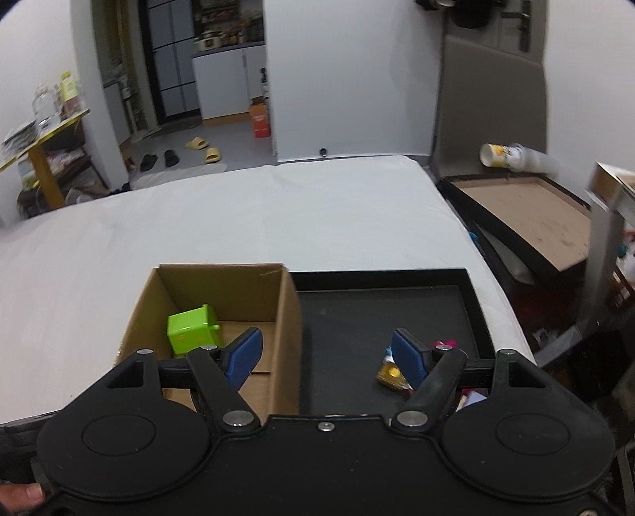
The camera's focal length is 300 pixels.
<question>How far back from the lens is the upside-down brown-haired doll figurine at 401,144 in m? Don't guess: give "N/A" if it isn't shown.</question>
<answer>N/A</answer>
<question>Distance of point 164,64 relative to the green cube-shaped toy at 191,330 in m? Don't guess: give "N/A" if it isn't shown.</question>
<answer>Estimated: 3.39 m.</answer>
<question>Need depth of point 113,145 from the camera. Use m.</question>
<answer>Close to 1.45 m.</answer>
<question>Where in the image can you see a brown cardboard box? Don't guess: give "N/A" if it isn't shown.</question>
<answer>222,286</answer>
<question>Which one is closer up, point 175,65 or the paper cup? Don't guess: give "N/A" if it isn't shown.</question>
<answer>The paper cup is nearer the lens.</answer>
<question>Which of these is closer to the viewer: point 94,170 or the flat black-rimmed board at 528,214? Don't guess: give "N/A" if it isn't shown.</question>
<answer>Looks like the flat black-rimmed board at 528,214.</answer>
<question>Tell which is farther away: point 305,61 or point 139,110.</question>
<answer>Point 139,110, it's more distant.</answer>
